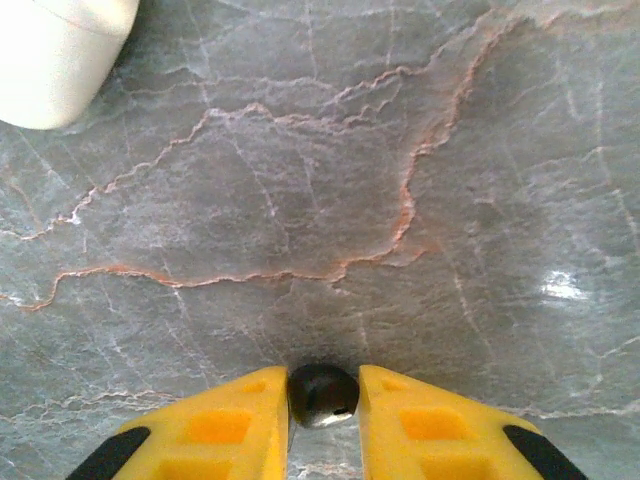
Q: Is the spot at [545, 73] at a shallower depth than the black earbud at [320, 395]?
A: yep
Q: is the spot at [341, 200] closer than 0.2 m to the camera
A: yep
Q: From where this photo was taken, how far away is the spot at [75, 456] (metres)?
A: roughly 0.137 m
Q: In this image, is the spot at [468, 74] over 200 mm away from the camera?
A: nope
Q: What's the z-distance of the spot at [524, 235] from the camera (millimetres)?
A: roughly 74 mm
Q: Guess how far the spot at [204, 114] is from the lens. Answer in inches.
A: roughly 3.1 in
